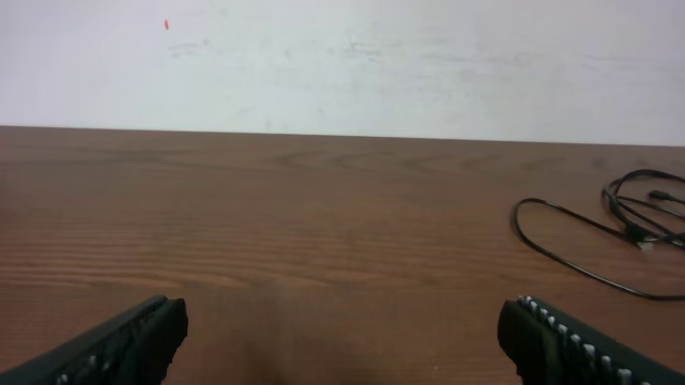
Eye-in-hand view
please estimate depth for the point at column 234, row 93
Measure in cm. approximately 58.4 cm
Which sits further from the lens, the point at column 289, row 241 or the point at column 214, row 101? the point at column 214, row 101
Is the point at column 234, row 307 further away from the camera than the point at column 399, row 133? (yes/no) no
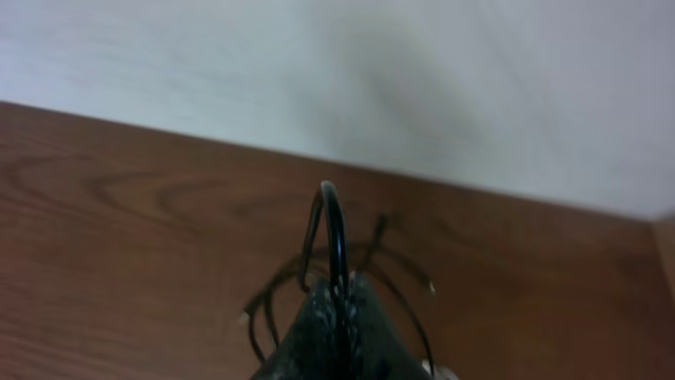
please estimate depth for the point at column 143, row 172
Measure in cm. approximately 49.3 cm
Which sits further from the lens, the point at column 581, row 49 or the point at column 599, row 273? the point at column 599, row 273
Is the point at column 385, row 86 further away from the camera than the point at column 642, row 228? (yes/no) no
